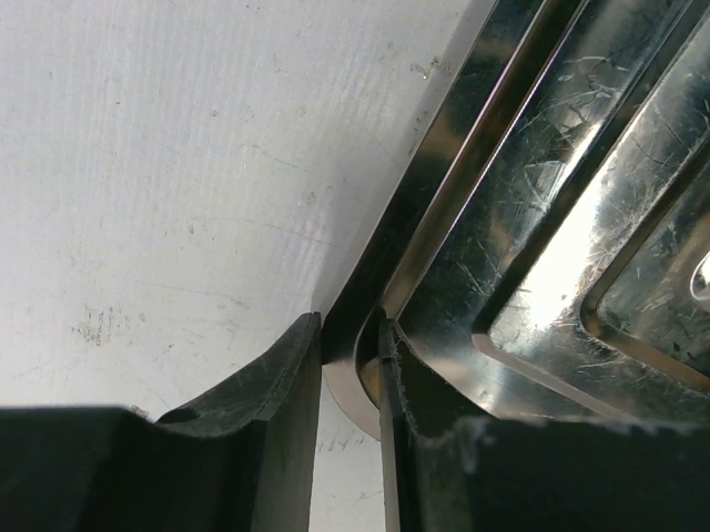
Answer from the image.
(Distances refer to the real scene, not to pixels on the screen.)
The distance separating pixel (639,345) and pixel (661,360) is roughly 8 millimetres.
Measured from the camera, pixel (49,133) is 147 millimetres away.
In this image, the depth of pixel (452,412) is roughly 78 millimetres.
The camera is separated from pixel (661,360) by 138 millimetres.
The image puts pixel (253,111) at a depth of 134 millimetres.
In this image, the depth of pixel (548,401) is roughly 151 millimetres.
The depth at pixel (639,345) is 138 millimetres.
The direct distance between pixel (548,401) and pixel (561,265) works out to 47 millimetres.
